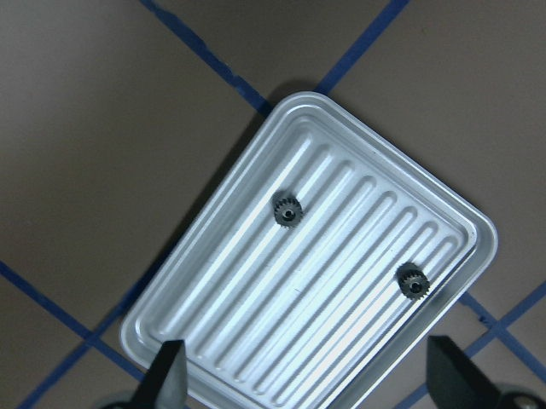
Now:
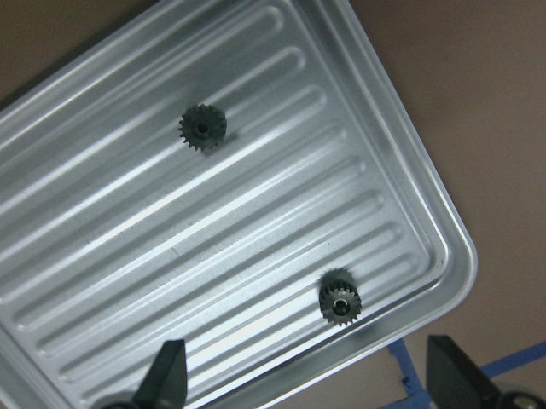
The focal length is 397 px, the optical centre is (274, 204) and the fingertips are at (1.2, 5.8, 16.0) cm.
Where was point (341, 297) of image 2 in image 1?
[413, 280]
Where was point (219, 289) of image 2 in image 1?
[333, 303]
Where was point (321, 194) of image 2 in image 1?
[374, 222]
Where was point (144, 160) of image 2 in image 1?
[259, 243]
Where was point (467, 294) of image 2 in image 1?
[496, 249]
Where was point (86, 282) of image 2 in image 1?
[250, 328]
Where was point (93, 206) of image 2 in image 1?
[239, 281]
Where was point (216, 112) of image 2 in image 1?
[292, 200]
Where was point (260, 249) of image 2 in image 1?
[349, 269]
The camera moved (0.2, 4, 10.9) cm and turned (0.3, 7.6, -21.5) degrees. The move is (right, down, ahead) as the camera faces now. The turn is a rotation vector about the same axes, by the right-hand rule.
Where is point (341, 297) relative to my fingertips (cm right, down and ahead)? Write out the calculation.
Match in image 1: (413, 280)
Lens distortion: small
Corrected for the turn = (413, 280) rotated by (-0.3, -7.6, 21.5) degrees = (321, 314)
Shift in x = 321 - 341 = -20 px
Pixels from centre = 321 - 274 = 47 px
Depth = (focal length * move right - pixels from centre * move ahead) / shift = (397 * 0.2 - 47 * 10.9) / (-20) = (79.4 - 512.3) / (-20) = -432.9 / (-20) = 21.6 cm
Right of the camera = (x - centre x) * depth / focal length = (341 - 274) * 21.6 / 397 = 3.6 cm
Down from the camera = (y - centre y) * depth / focal length = (297 - 204) * 21.6 / 397 = 5.1 cm
Offset = (right, down, depth) - fingertips = (3.6, 5.1, 21.6) - (1.2, 5.8, 16.0) = (2.4, -0.7, 5.6) cm
Would the fingertips close on that exact spot? no
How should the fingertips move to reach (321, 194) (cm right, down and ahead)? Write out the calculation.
Match in image 1: (374, 222)
Lens distortion: small
Corrected for the turn = (374, 222) rotated by (-0.3, -7.6, 21.5) degrees = (307, 249)
Shift in y = 249 - 194 = 55 px
Pixels from centre = 249 - 204 = 45 px
Depth = (focal length * move down - pixels from centre * move ahead) / shift = (397 * 4 - 45 * 10.9) / 55 = (1588 - 490.5) / 55 = 1097.5 / 55 = 20.0 cm
Right of the camera = (x - centre x) * depth / focal length = (321 - 274) * 20.0 / 397 = 2.4 cm
Down from the camera = (y - centre y) * depth / focal length = (194 - 204) * 20.0 / 397 = -0.5 cm
Offset = (right, down, depth) - fingertips = (2.4, -0.5, 20.0) - (1.2, 5.8, 16.0) = (1.2, -6.3, 4.0) cm
Would the fingertips close on that exact spot? no
